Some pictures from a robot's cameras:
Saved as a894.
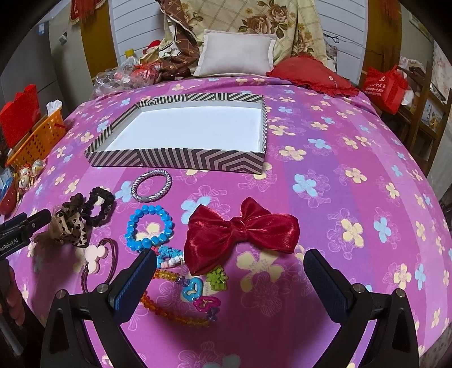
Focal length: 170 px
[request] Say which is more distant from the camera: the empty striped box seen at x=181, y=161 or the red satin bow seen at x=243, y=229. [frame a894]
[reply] empty striped box
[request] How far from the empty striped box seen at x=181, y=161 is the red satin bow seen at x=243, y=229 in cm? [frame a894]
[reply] 13.6
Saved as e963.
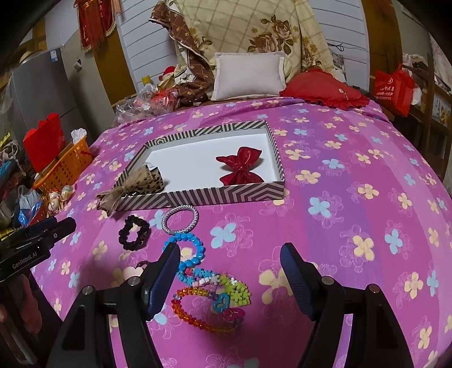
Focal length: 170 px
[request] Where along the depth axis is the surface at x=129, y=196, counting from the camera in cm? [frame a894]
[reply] 21.9
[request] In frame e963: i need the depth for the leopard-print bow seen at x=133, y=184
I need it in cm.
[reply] 27.8
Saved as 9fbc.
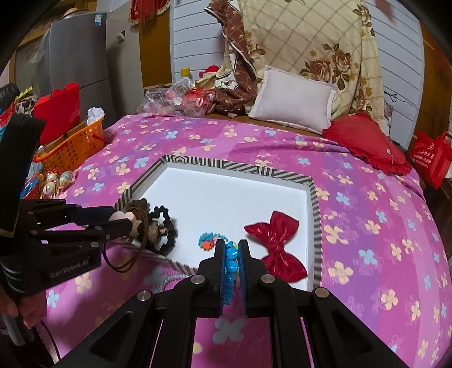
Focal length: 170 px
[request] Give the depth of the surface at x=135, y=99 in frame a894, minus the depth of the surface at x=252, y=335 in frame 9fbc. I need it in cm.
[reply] 34.0
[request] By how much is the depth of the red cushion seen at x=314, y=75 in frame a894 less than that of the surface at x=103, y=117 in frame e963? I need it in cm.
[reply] 75.6
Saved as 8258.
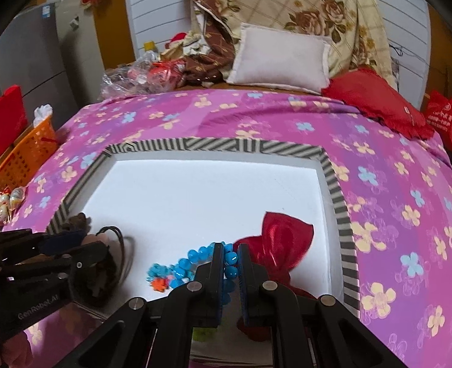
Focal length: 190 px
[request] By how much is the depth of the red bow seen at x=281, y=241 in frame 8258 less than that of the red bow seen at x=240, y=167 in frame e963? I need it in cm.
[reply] 15.3
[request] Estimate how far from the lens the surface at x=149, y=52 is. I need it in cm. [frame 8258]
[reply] 74.8
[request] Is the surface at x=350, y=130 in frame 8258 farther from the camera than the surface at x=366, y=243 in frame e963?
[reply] yes
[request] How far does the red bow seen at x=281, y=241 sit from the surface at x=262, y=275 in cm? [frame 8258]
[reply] 6.5
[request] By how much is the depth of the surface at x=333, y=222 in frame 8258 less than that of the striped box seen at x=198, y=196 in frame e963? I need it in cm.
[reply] 9.9
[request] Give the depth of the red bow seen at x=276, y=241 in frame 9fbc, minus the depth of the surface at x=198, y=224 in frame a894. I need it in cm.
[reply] 6.3
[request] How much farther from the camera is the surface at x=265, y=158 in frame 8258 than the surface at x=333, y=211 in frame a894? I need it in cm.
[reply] 4.8
